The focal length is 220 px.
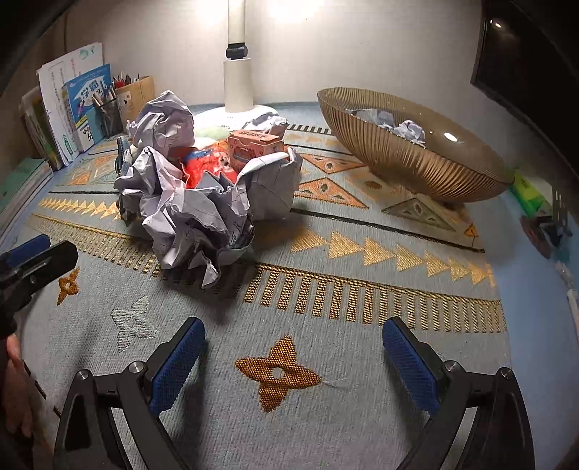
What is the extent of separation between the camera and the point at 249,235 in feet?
0.43

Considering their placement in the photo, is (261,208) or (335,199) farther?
(335,199)

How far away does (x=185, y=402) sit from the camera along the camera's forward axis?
91mm

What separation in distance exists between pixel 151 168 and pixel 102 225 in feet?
0.35

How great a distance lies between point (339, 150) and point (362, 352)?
24.3 cm

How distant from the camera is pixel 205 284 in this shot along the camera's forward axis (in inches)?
4.34

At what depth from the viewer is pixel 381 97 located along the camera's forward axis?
28.0 centimetres

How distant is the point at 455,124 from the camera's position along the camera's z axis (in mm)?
245

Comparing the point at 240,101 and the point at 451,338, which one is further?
the point at 240,101

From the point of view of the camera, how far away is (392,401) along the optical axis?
0.313 feet

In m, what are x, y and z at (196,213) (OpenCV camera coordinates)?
(-0.047, -0.021, 0.101)

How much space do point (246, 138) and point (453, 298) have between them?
20.1 centimetres

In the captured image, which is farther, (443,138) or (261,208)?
(443,138)

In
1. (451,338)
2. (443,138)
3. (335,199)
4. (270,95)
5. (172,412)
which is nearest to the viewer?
(172,412)

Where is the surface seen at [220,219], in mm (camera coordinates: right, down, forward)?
(-39, -20, 114)

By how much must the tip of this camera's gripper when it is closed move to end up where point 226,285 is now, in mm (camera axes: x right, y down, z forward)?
(-43, -18, 8)

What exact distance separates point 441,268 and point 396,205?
0.08 m

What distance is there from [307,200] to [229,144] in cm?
8.3

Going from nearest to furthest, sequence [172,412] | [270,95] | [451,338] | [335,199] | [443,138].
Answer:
[172,412], [451,338], [335,199], [443,138], [270,95]

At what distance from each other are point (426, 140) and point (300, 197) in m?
0.27

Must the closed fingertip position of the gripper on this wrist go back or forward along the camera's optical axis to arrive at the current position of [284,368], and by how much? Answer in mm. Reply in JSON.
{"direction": "back", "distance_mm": 21}

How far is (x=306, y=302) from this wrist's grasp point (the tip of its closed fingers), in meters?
0.01

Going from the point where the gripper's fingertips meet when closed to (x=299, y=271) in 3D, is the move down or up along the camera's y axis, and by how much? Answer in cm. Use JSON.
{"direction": "up", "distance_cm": 2.7}

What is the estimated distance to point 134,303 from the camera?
12.3cm

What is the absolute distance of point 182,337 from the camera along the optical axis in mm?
87

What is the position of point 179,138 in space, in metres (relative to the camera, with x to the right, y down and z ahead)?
(-0.098, -0.102, 0.156)

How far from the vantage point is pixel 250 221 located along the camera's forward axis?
0.430 feet
